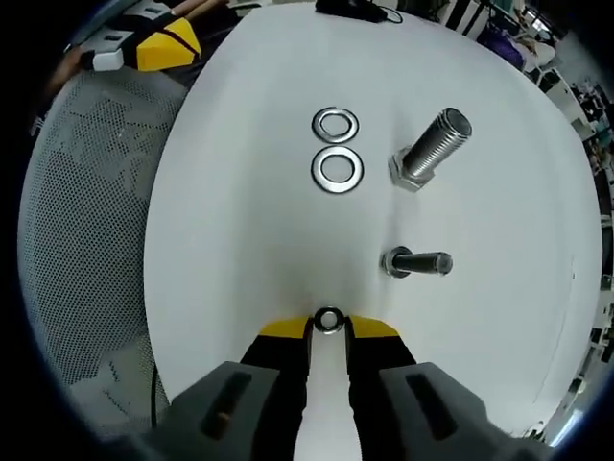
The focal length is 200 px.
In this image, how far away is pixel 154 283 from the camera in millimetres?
123

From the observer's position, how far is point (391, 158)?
13.3 centimetres

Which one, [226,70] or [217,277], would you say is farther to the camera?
[226,70]

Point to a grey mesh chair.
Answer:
(85, 240)

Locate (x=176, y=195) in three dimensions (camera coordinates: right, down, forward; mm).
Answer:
(-119, -27, 134)

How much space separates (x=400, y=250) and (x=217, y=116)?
18.4cm

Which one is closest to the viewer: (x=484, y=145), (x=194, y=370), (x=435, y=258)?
(x=435, y=258)

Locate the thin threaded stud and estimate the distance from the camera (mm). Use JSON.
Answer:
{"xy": [417, 261], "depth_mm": 87}

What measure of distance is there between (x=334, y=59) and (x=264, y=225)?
0.18 metres

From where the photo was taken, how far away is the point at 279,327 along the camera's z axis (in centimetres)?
9.0

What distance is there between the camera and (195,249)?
128 mm

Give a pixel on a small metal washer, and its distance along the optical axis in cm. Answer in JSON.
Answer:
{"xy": [329, 320], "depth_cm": 12.2}

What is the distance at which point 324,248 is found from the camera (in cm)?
12.9

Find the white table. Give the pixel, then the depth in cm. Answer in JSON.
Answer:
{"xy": [240, 250], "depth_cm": 12.8}

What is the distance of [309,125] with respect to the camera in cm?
14.2

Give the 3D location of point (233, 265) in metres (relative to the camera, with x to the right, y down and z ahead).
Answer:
(-0.059, 0.025, 0.127)

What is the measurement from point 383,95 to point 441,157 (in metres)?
0.10

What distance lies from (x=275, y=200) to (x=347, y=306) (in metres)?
0.09

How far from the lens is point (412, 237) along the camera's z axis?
0.13 metres

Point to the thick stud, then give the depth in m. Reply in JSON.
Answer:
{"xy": [431, 150], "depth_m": 0.092}

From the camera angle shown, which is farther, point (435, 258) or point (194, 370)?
point (194, 370)

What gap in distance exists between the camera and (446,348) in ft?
0.39
